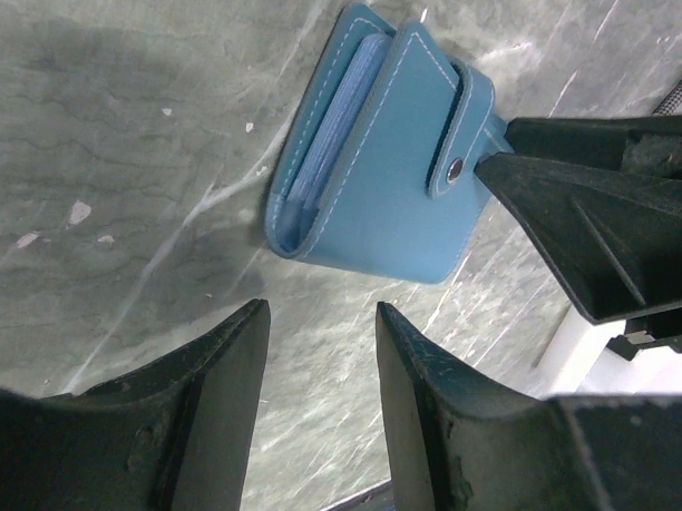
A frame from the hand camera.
How much farther into the scene does the spot at x=348, y=485 lie than the spot at x=679, y=157?
A. 0.165 m B. 0.094 m C. 0.054 m
-> A
The spot at x=444, y=443 or the spot at x=490, y=282: which one is farther away from the camera?
A. the spot at x=490, y=282 B. the spot at x=444, y=443
-> A
Give me the range from the camera to the spot at x=182, y=232.
A. 0.127 m B. 0.215 m C. 0.362 m D. 0.611 m
-> A
What's the depth of the spot at x=89, y=53 in this frame?
A. 0.045 m B. 0.011 m C. 0.022 m D. 0.091 m
-> D
Distance of the spot at x=444, y=443 relative to the spot at x=89, y=53?
A. 0.055 m B. 0.030 m C. 0.186 m D. 0.101 m
-> D
Kindly provide the distance between the spot at x=348, y=485 and the spot at x=679, y=157.
A. 0.462 m B. 0.290 m
-> B
